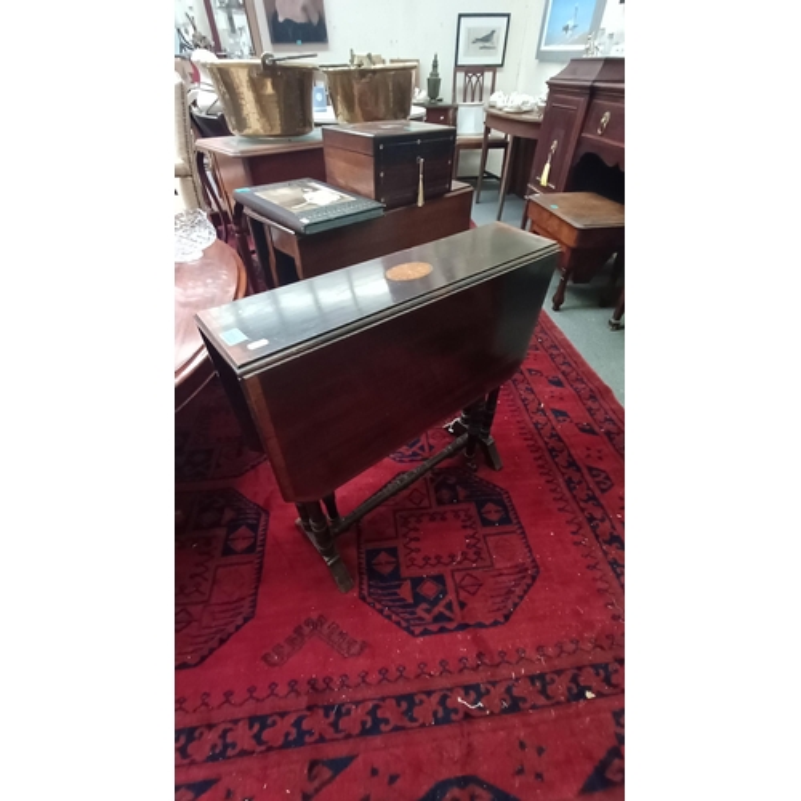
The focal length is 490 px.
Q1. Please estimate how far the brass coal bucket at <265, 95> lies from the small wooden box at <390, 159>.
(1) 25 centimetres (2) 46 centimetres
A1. (2) 46 centimetres

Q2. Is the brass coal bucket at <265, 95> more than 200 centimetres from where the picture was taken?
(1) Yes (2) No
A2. (2) No

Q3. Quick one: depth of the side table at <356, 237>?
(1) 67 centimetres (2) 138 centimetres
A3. (2) 138 centimetres

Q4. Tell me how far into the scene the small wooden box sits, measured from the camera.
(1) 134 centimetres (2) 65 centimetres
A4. (1) 134 centimetres

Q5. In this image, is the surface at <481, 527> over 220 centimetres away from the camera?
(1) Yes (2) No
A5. (2) No

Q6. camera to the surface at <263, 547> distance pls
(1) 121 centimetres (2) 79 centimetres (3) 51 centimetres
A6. (1) 121 centimetres

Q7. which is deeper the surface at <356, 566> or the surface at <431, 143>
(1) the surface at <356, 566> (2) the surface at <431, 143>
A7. (2) the surface at <431, 143>

